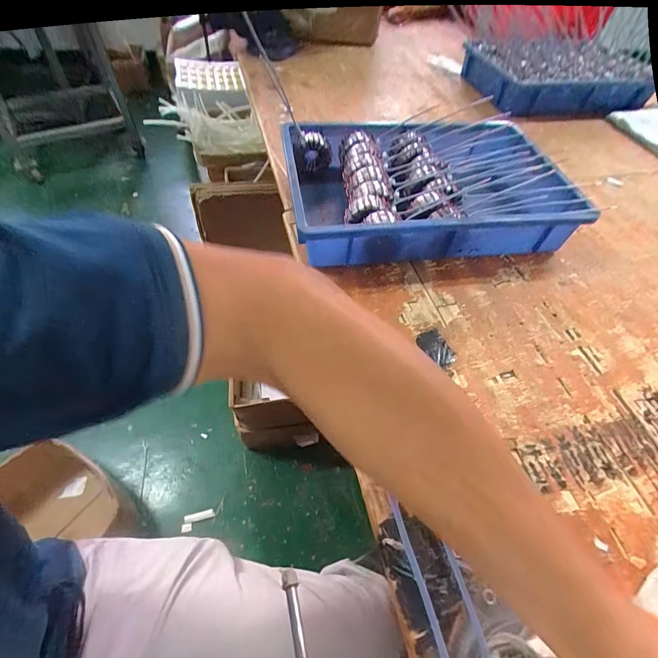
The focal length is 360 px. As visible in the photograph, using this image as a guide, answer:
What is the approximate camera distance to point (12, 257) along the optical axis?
0.437 feet

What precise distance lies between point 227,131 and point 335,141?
1.963ft

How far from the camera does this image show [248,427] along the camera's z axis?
98.1cm

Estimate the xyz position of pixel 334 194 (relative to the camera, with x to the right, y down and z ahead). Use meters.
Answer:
(0.009, -0.233, 0.627)

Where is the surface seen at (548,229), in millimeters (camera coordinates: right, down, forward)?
(320, -145, 526)

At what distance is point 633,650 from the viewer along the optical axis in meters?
0.144

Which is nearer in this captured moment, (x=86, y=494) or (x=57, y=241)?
(x=57, y=241)

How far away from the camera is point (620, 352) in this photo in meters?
0.479

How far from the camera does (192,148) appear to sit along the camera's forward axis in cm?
102.0

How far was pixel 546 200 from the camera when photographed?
0.545 metres

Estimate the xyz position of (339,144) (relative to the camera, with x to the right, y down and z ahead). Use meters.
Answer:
(0.020, -0.334, 0.654)

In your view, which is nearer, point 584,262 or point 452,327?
point 452,327

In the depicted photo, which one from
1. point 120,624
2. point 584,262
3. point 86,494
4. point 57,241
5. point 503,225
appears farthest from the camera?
point 86,494

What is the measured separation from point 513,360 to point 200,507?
978 mm

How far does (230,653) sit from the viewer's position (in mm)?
382

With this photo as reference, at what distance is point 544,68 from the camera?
994 millimetres

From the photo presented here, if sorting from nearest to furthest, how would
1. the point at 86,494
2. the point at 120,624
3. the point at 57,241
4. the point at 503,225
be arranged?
the point at 57,241 < the point at 120,624 < the point at 503,225 < the point at 86,494

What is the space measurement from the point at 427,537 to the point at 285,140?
0.634 metres

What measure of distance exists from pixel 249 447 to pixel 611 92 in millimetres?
1404

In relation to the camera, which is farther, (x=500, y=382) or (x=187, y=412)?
(x=187, y=412)

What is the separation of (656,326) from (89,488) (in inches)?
53.14

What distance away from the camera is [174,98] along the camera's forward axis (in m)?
0.923

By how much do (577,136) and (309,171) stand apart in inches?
26.55
